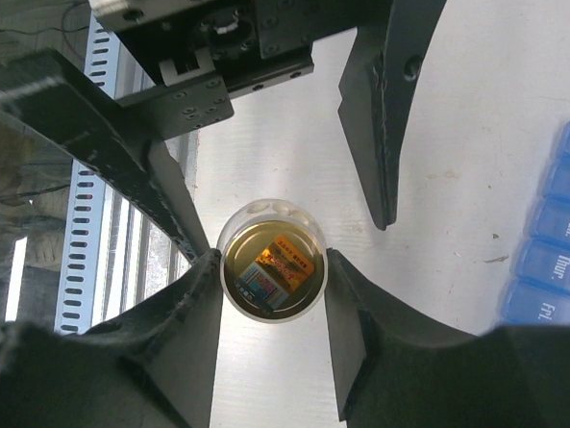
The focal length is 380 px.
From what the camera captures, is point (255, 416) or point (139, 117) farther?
point (255, 416)

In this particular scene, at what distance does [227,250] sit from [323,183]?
171mm

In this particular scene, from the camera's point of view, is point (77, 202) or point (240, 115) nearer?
point (240, 115)

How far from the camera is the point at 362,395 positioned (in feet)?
0.274

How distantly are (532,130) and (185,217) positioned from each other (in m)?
0.252

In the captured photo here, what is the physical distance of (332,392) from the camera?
27.4 centimetres

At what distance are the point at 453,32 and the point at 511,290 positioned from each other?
7.70 inches

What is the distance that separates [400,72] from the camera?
13.6cm

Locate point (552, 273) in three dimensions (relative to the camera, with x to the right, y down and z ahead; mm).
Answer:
(167, 37, 235)

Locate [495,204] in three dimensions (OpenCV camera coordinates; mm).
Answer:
(150, -7, 267)

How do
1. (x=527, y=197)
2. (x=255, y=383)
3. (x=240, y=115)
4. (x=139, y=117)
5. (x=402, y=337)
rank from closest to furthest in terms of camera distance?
(x=402, y=337), (x=139, y=117), (x=527, y=197), (x=255, y=383), (x=240, y=115)

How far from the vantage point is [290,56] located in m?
0.178

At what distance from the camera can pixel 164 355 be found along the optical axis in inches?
2.65

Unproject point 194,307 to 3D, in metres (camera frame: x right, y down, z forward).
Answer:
(-0.022, 0.023, 0.090)

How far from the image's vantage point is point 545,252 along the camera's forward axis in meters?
0.237

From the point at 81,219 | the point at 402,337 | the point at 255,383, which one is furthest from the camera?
the point at 81,219

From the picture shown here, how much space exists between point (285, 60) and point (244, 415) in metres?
0.254

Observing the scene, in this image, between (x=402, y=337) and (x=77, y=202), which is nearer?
(x=402, y=337)

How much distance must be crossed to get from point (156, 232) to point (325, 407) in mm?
195

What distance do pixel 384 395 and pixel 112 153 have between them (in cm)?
11.1

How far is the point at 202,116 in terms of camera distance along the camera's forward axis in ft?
0.586

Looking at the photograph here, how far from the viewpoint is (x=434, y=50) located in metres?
0.288

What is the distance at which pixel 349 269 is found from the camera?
119mm
